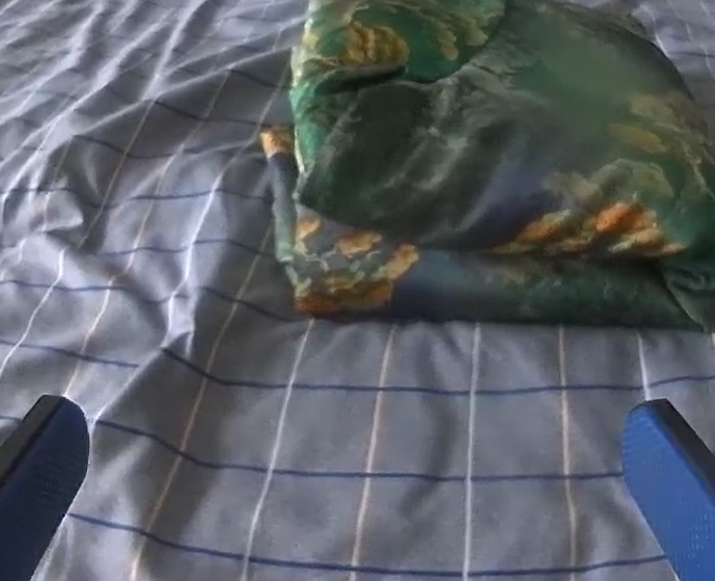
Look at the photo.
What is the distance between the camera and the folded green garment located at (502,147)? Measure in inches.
12.3

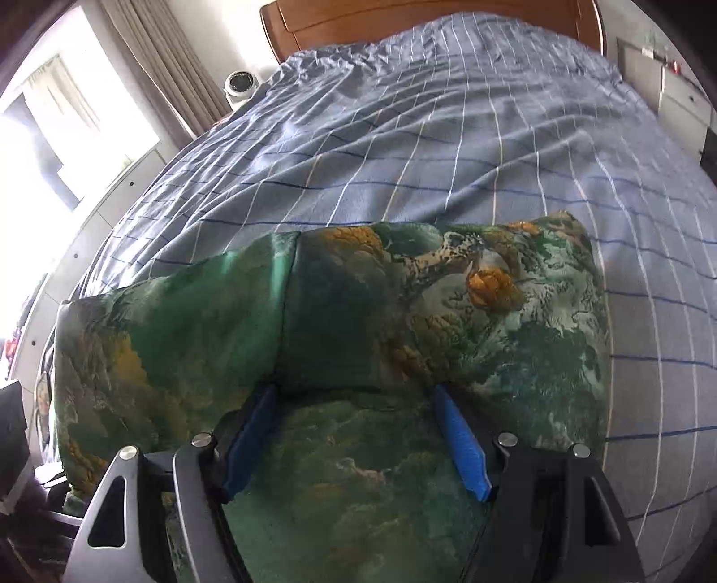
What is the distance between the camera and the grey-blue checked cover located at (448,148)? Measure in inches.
10.6

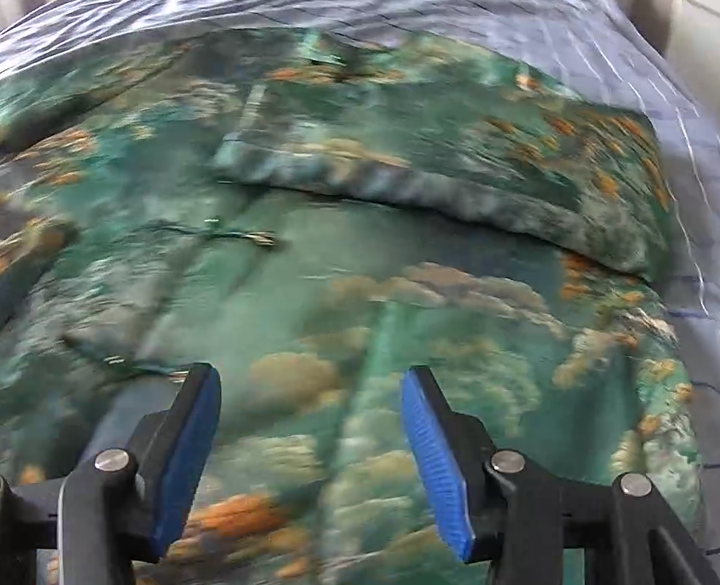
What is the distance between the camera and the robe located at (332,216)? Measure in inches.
10.6

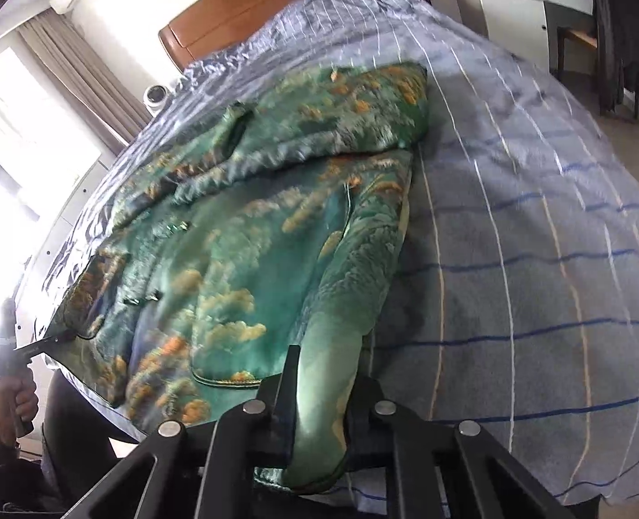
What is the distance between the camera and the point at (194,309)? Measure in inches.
8.2

